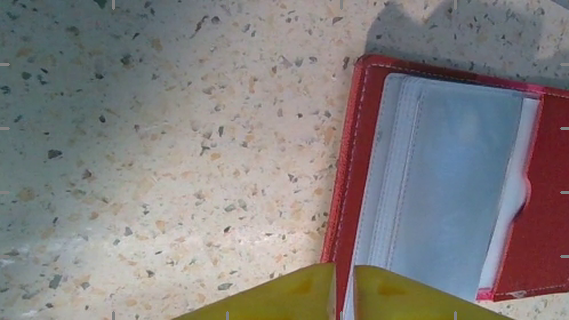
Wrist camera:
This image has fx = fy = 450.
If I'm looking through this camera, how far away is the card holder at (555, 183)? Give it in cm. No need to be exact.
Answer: 21 centimeters
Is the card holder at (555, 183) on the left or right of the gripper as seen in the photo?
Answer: Right
